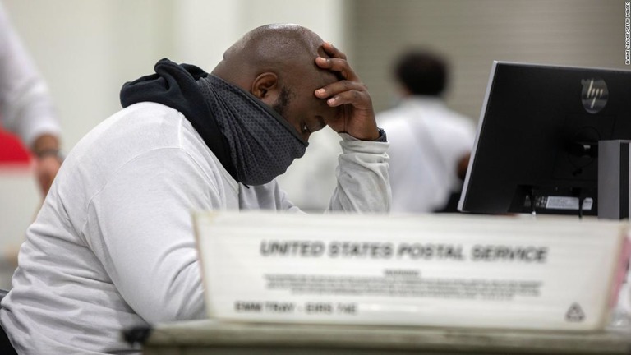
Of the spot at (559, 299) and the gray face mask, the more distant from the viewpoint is the gray face mask.
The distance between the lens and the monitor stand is three hundred six centimetres.
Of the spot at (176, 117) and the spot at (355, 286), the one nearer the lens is the spot at (355, 286).
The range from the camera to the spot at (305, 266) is two hundred nineteen centimetres.
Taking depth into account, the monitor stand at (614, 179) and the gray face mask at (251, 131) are eighty-one centimetres apart.
